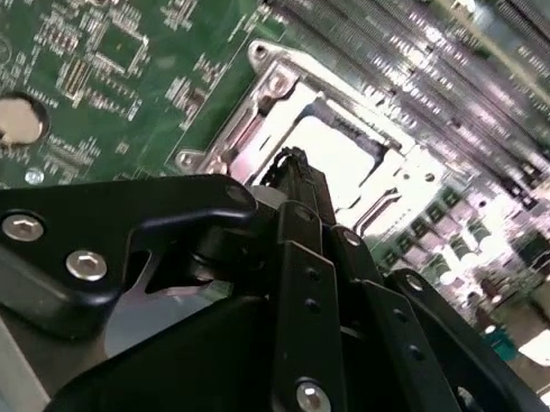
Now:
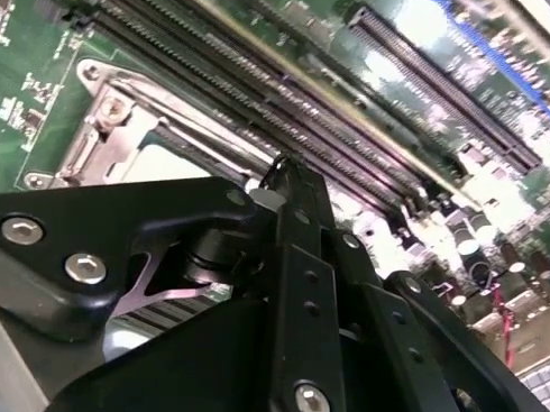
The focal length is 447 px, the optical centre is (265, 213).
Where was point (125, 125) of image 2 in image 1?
[286, 99]
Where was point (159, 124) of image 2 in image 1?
[317, 98]
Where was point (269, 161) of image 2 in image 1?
[405, 133]
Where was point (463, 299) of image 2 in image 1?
out of view
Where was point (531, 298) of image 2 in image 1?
out of view
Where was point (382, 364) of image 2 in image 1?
on the gripper
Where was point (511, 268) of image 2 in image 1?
out of view
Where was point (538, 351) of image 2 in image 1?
out of view
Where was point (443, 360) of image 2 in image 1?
on the gripper
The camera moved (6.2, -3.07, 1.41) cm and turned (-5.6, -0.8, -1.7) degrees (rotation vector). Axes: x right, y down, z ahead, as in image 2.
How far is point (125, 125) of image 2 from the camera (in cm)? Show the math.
Match in image 1: (286, 99)
Lens distortion: small
Without the rotation = (286, 99) rotated by (5.6, 0.8, 1.7) degrees = (297, 52)
Disparity in x = 297 − 125 = 172 px
Pixels from centre = 297 − 265 = 32 px
Depth = (focal length × move right − pixels from centre × move ahead) / disparity = (447 × 6.2 − 32 × 1.41) / 172 = (2771.4 − 45.12) / 172 = 2726.28 / 172 = 15.9 cm
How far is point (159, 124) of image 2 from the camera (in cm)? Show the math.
Match in image 1: (317, 98)
Lens distortion: small
Without the rotation = (317, 98) rotated by (5.6, 0.8, 1.7) degrees = (329, 52)
Disparity in x = 329 − 159 = 170 px
Pixels from centre = 329 − 265 = 64 px
Depth = (focal length × move right − pixels from centre × move ahead) / disparity = (447 × 6.2 − 64 × 1.41) / 170 = (2771.4 − 90.24) / 170 = 2681.16 / 170 = 15.8 cm
